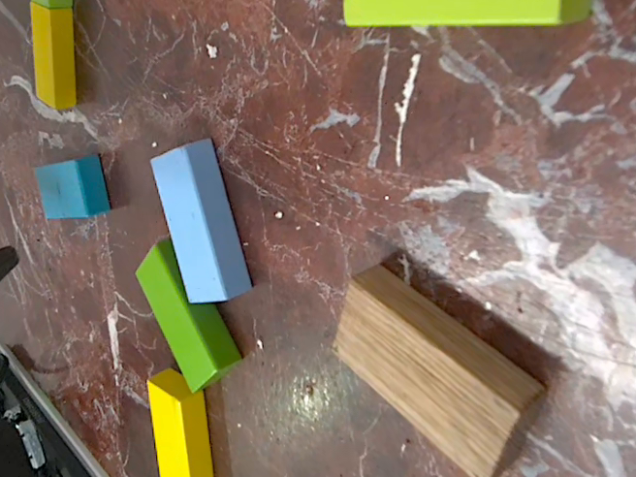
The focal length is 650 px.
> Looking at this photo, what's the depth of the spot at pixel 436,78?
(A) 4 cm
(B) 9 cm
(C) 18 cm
(C)
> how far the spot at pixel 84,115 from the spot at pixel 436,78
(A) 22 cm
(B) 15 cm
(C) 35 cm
(A)
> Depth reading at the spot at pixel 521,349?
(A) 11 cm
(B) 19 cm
(B)
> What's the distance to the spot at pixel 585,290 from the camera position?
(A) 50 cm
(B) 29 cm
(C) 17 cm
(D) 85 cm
(C)
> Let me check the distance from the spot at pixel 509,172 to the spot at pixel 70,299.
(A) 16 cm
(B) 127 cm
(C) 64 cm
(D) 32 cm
(D)
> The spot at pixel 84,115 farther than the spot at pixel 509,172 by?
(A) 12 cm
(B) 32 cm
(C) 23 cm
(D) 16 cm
(D)
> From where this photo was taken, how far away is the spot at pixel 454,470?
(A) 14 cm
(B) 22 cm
(B)
